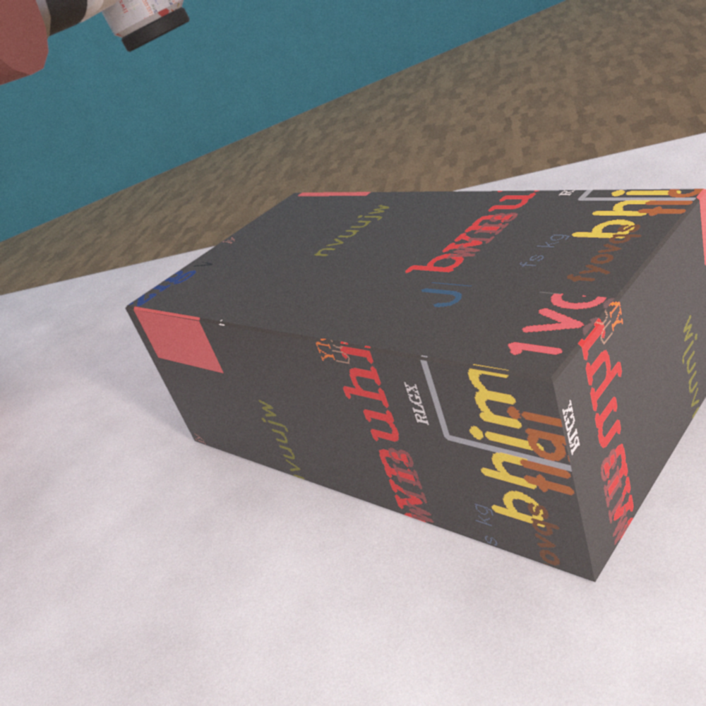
lens-to-jar at [144, 20] distance (centimetres)	73.1
point-to-point distance the box at [452, 354]–the jar at [144, 20] (centimetres)	67.4
distant one of point [461, 181], the box at [452, 354]	point [461, 181]
Euclidean point [193, 367]–point [461, 181] (centimetres)	204.4
point [258, 262] camera range (centimetres)	26.8
